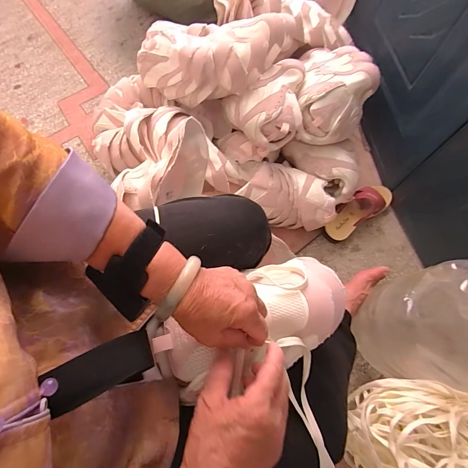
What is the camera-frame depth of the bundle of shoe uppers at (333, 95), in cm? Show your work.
Opposite edges: (337, 48), (337, 143)
Real size across the line of sight ≈ 24.1 cm
Size in pixels = 143 − 48 = 95 px
Focal length ≈ 300 px
Distance from the camera = focal length × real size ÷ size in pixels = 300 × 24.1 ÷ 95 = 76.1 cm
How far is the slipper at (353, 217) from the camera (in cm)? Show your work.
Opposite edges: (325, 235), (388, 188)
Real size across the line of sight ≈ 21.2 cm
Size in pixels = √((388 − 325)² + (235 − 188)²) = 79 px
Distance from the camera = focal length × real size ÷ size in pixels = 300 × 21.2 ÷ 79 = 80.5 cm
